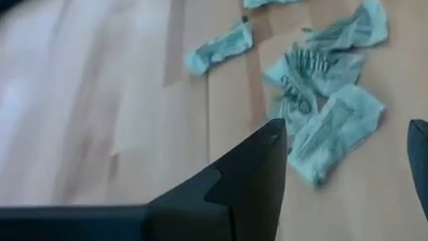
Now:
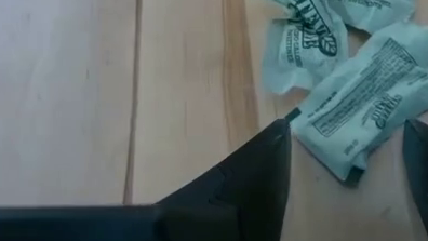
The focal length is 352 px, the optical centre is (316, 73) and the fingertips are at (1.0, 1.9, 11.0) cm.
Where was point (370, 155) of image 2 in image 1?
[329, 172]
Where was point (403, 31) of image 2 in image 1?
[347, 92]
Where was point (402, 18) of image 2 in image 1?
[350, 82]
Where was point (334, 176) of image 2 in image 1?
[310, 187]
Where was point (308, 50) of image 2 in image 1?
[293, 112]
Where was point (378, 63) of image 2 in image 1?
[332, 114]
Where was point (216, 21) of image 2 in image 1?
[247, 100]
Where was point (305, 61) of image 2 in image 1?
[292, 118]
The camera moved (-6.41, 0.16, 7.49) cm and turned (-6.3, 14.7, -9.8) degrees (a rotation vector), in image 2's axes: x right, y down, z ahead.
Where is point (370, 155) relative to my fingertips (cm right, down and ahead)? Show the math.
Same point in image 1: (329, 172)
Lens distortion: small
Corrected for the turn = (329, 172) rotated by (6.3, -14.7, 9.8) degrees = (225, 127)
Parallax in x = 225 - 370 = -145 px
Pixels from centre = 225 - 316 = -91 px
Depth = (focal length * move right - pixels from centre * move ahead) / parallax = (352 * (-6.41) - (-91) * 7.49) / (-145) = (-2256.32 - (-681.59)) / (-145) = -1574.73 / (-145) = 10.9 cm
Right of the camera = (x - centre x) * depth / focal length = (370 - 316) * 10.9 / 352 = 1.7 cm
Down from the camera = (y - centre y) * depth / focal length = (155 - 73) * 10.9 / 352 = 2.5 cm
Offset = (right, down, depth) - fingertips = (1.7, 2.5, 10.9) - (1.0, 1.9, 11.0) = (0.7, 0.6, -0.1) cm
Between the fingers? yes
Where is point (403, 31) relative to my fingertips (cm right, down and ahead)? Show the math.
Same point in image 1: (347, 92)
Lens distortion: small
Corrected for the turn = (347, 92) rotated by (6.3, -14.7, 9.8) degrees = (256, 50)
Parallax in x = 256 - 403 = -147 px
Pixels from centre = 256 - 316 = -60 px
Depth = (focal length * move right - pixels from centre * move ahead) / parallax = (352 * (-6.41) - (-60) * 7.49) / (-147) = (-2256.32 - (-449.4)) / (-147) = -1806.92 / (-147) = 12.3 cm
Right of the camera = (x - centre x) * depth / focal length = (403 - 316) * 12.3 / 352 = 3.0 cm
Down from the camera = (y - centre y) * depth / focal length = (31 - 73) * 12.3 / 352 = -1.5 cm
Offset = (right, down, depth) - fingertips = (3.0, -1.5, 12.3) - (1.0, 1.9, 11.0) = (2.0, -3.4, 1.3) cm
Between the fingers? no
